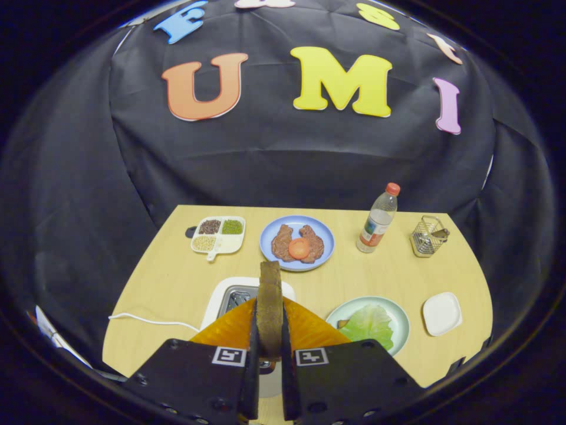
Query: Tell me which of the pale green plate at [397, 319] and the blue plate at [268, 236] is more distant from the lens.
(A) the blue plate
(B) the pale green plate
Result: A
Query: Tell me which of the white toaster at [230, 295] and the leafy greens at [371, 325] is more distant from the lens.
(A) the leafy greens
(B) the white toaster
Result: A
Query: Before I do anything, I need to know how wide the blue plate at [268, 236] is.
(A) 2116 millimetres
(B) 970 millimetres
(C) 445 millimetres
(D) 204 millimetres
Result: D
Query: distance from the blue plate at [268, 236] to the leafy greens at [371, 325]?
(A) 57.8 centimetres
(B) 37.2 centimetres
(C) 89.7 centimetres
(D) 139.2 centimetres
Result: B
